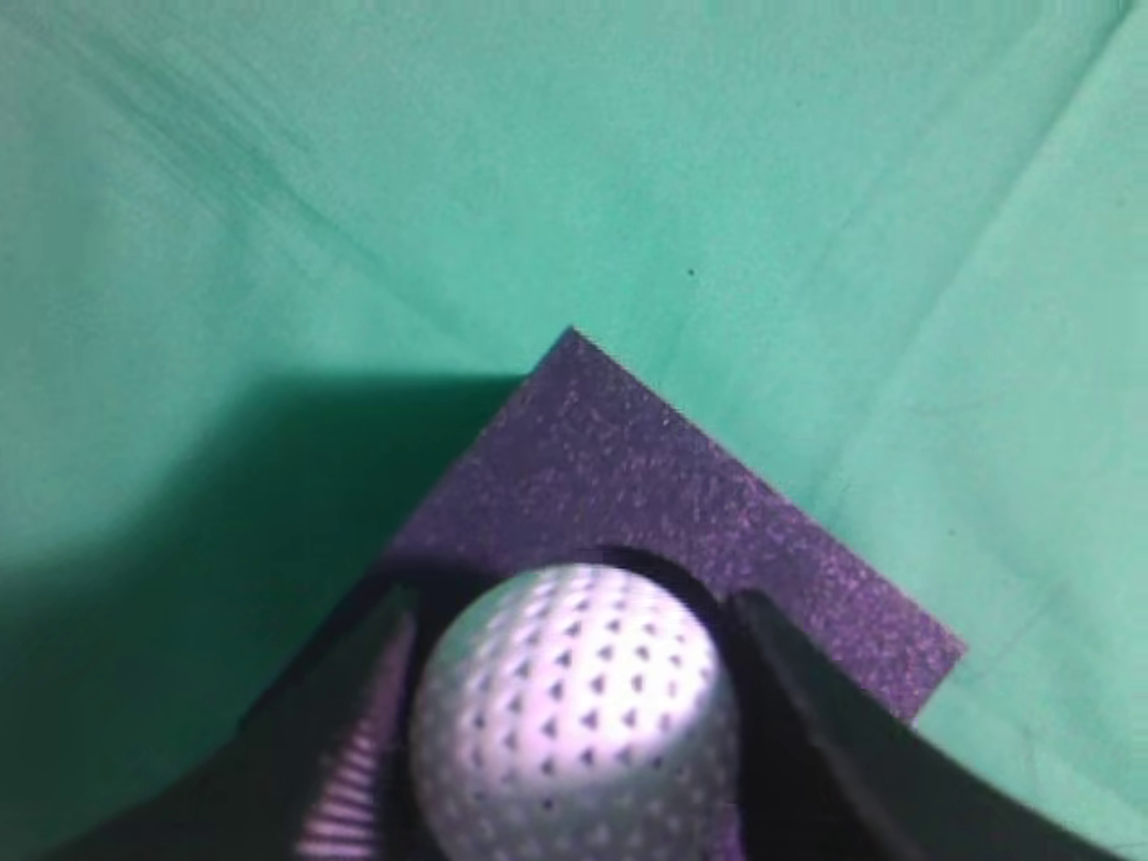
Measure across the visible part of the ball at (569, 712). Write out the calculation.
Actual size ≈ 3.5 cm
Edge pixels: (413, 712), (738, 712)
Size in pixels = 738 − 413 = 325 px
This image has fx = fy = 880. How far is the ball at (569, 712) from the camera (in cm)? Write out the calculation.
Distance = focal length × actual size / size in pixels = 880 × 3.5 / 325 = 9.5 cm
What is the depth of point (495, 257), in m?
0.231
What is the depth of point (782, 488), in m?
0.224
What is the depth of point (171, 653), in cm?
22.4
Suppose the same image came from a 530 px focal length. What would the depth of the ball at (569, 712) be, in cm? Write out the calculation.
Distance = focal length × actual size / size in pixels = 530 × 3.5 / 325 = 5.7 cm
